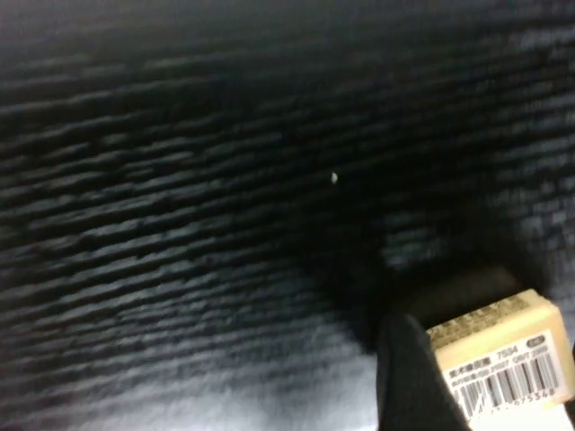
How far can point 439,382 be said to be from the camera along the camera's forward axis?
0.280 feet

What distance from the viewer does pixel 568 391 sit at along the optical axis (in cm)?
11.4
